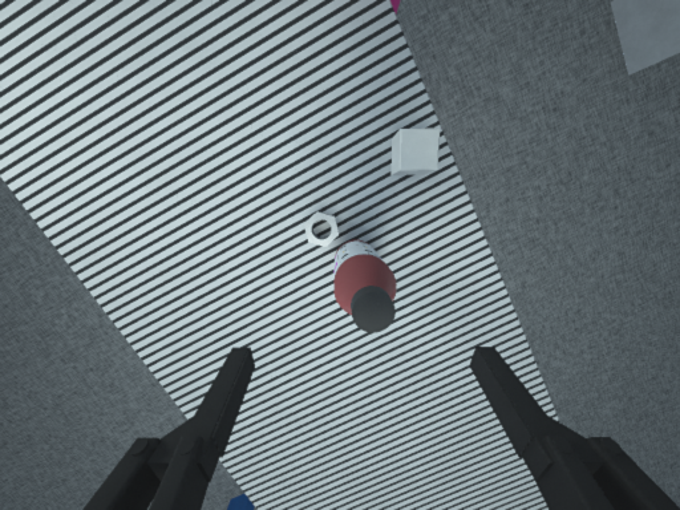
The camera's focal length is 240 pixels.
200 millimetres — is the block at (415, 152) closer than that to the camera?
No
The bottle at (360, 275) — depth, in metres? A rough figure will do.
0.19
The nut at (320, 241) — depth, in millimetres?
301
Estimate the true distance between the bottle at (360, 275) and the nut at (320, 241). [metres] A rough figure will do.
0.12
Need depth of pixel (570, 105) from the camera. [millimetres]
1102
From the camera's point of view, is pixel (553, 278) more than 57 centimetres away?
Yes
